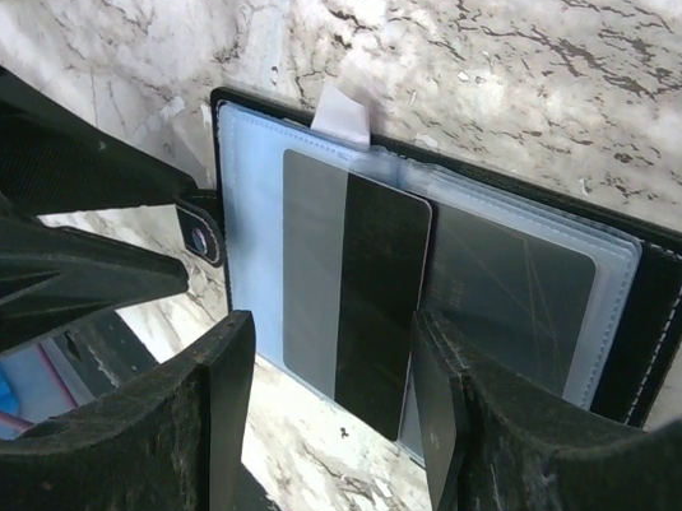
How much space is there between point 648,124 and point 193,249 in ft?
0.549

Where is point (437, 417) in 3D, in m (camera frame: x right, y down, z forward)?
(0.020, 0.034, 0.115)

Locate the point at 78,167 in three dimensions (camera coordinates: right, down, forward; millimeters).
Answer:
(-97, -32, 206)

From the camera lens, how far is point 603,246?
11.6 centimetres

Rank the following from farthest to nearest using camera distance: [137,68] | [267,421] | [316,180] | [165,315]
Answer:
[165,315]
[267,421]
[137,68]
[316,180]

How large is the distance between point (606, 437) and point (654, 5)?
0.078 metres

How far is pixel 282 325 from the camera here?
205mm

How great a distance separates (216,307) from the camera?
25.7 cm

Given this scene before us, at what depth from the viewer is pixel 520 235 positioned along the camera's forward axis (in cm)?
12.9

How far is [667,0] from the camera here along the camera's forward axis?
0.096 m

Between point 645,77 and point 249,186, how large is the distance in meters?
0.127

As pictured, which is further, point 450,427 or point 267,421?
point 267,421

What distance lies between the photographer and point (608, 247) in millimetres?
115

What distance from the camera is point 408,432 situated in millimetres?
180

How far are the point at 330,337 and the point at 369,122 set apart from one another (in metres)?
0.073

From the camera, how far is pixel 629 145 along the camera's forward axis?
0.357 ft

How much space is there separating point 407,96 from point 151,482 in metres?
0.108

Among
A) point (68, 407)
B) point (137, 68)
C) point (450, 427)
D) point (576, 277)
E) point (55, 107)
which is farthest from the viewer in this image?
point (68, 407)

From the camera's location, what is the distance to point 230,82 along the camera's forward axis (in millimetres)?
193

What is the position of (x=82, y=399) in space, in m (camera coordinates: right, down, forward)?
(-0.222, 0.124, 0.480)

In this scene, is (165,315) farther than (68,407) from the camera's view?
No

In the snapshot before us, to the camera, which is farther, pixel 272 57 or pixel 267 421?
pixel 267 421
